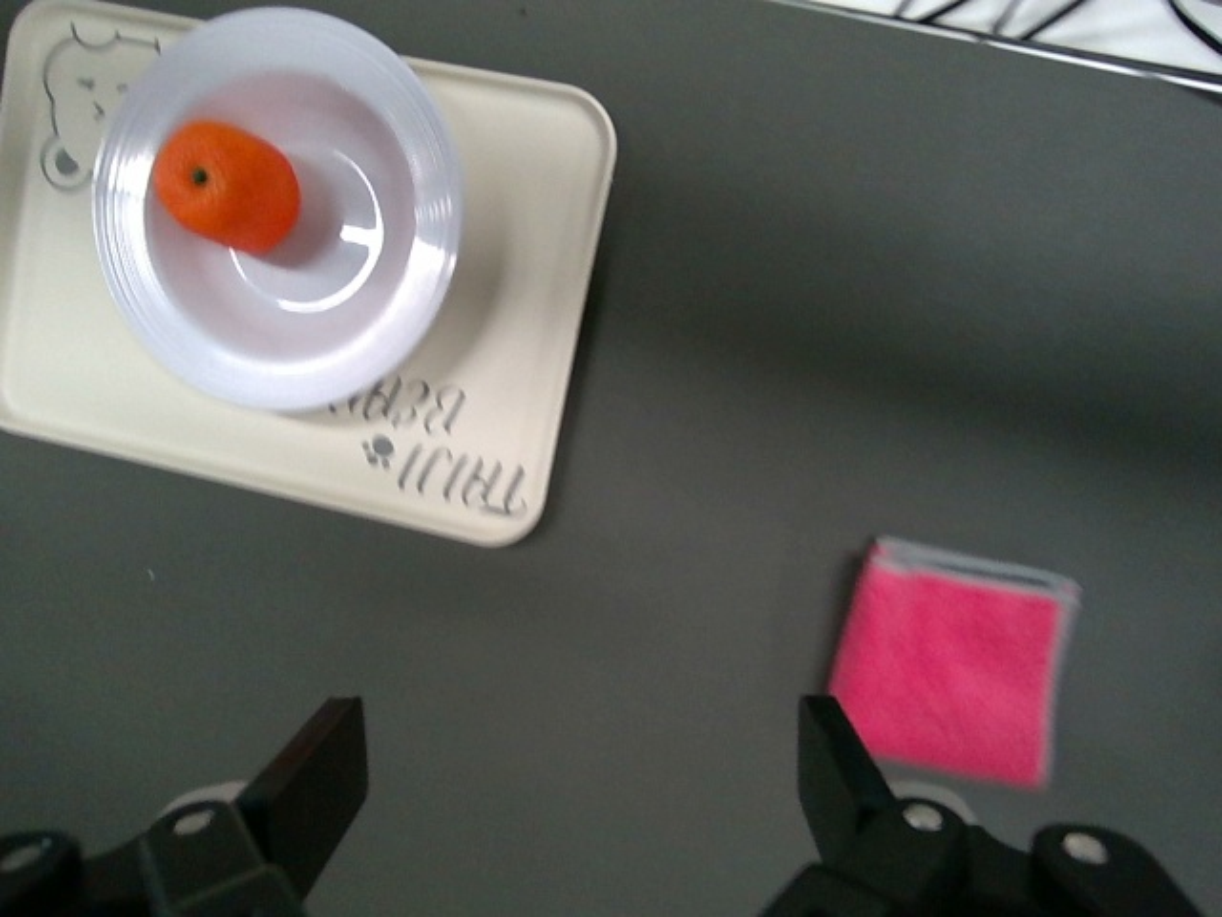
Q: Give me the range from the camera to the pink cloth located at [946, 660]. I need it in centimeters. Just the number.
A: 41
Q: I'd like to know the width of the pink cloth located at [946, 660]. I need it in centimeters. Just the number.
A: 12
